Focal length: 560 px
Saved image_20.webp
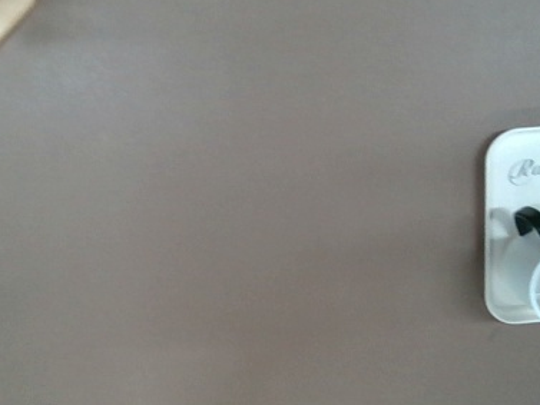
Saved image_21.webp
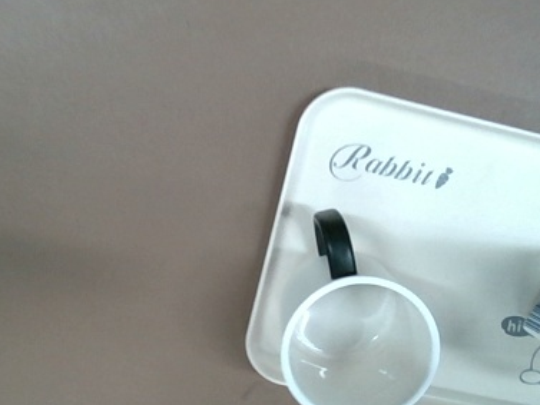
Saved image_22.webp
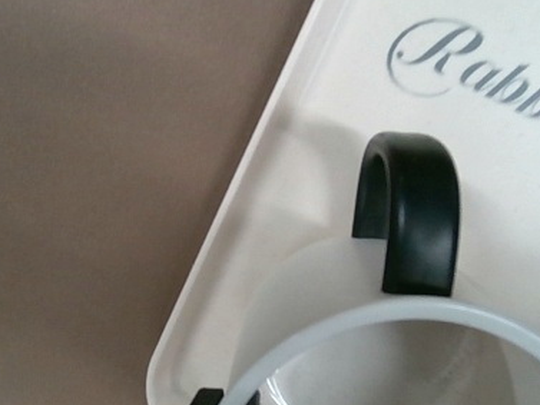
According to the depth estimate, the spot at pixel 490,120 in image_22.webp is 0.191 metres from the camera.
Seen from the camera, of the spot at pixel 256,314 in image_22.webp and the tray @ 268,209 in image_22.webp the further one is the tray @ 268,209 in image_22.webp.
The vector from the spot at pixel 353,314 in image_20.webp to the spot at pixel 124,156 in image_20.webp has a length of 0.314 metres.
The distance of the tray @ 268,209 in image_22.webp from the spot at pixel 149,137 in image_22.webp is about 0.050 metres.
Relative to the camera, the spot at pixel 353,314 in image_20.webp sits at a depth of 0.639 metres.
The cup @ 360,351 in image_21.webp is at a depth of 0.413 metres.
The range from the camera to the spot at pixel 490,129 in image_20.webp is 0.607 metres.
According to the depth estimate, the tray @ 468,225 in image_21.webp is 0.405 metres from the camera.
